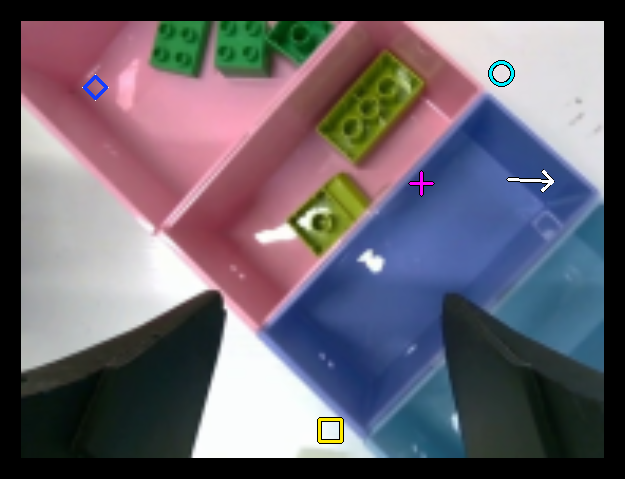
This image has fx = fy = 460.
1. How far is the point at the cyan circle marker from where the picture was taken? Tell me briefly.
Depth: 281 millimetres.
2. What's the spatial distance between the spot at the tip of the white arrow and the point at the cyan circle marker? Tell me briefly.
They're about 90 millimetres apart.
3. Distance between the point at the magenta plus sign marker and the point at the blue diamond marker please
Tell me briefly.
Close to 235 millimetres.
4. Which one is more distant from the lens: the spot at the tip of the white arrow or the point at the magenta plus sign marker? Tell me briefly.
The point at the magenta plus sign marker is further.
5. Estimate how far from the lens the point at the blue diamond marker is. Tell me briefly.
Depth: 327 millimetres.
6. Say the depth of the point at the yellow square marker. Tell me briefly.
Maybe 297 millimetres.
